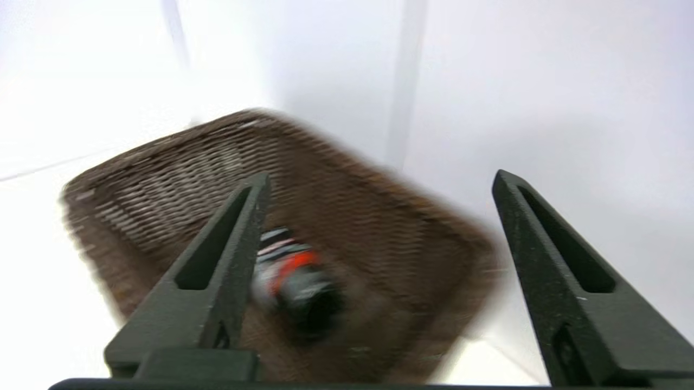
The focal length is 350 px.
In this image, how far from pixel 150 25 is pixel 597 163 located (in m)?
0.54

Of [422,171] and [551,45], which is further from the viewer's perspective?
[422,171]

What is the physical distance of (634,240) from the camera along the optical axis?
228mm

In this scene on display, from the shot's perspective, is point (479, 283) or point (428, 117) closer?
point (479, 283)

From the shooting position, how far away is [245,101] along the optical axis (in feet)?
1.51

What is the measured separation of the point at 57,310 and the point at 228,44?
331 millimetres

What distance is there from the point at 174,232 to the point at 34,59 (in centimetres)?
26.0

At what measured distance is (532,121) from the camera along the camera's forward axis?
0.24m

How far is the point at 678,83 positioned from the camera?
0.18 meters

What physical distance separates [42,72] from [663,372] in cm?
57.3

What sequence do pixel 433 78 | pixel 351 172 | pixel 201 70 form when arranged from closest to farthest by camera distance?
pixel 433 78 → pixel 351 172 → pixel 201 70

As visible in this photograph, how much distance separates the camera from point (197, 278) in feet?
0.30

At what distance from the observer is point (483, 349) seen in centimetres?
31.9

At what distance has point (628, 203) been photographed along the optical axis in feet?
0.73

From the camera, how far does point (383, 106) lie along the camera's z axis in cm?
31.8

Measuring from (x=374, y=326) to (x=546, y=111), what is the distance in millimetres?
231

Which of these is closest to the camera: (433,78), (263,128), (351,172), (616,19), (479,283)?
(616,19)

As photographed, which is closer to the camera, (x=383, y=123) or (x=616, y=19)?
(x=616, y=19)

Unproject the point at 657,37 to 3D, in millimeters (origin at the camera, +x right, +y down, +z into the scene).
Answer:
(160, -85, 182)

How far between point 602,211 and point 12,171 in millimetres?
631

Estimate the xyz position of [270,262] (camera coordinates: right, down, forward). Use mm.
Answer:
(-79, 63, 353)

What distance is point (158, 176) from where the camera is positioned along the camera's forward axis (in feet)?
1.14

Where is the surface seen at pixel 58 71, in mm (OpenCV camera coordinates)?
(-349, -154, 420)
